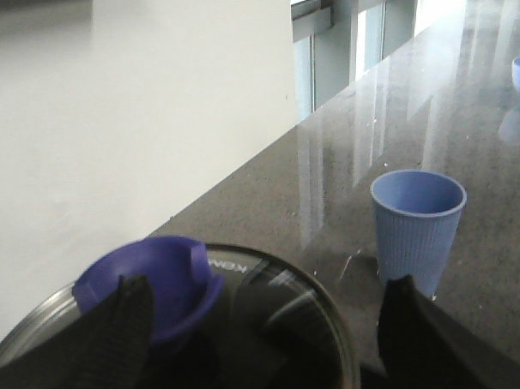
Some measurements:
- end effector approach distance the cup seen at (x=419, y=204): 11.4in
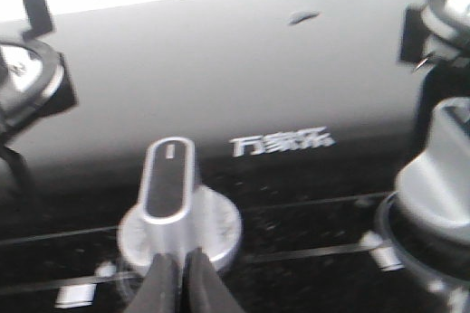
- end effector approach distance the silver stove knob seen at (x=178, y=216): 0.7in
